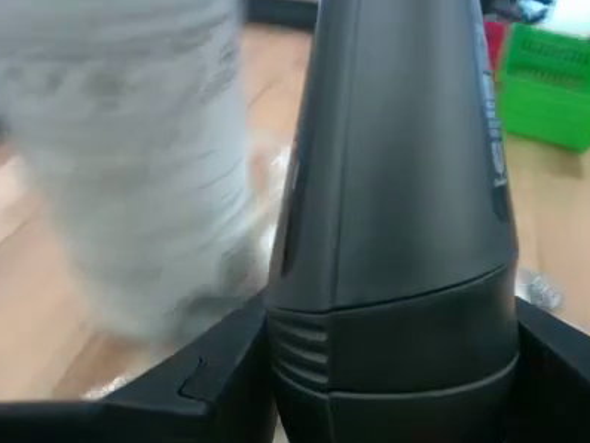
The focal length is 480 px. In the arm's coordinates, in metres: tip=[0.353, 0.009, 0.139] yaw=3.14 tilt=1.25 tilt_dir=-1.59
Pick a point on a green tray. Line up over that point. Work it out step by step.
Green tray: at (566, 112)
Spot straight below the gripper: (387, 307)
Gap right in the picture ~ 0.192 m
Gap up in the picture ~ 0.317 m
Picture right, in the arm's axes = (cos(yaw), sin(yaw)) = (cos(3.14), sin(3.14)) = (-1.000, 0.002)
Picture up, in the arm's axes = (-sin(yaw), cos(yaw)) = (-0.002, -1.000)
Move = gap right * picture right + gap up * picture up = 0.192 * (-1.000, 0.002) + 0.317 * (-0.002, -1.000) = (-0.193, -0.317) m
New position = tip + move = (0.353, 0.009) + (-0.193, -0.317) = (0.160, -0.308) m
Length of the move = sqrt((-0.193)**2 + (-0.317)**2) = 0.371 m
Already lined up (within 0.02 m)? 0.371 >= 0.02, so no
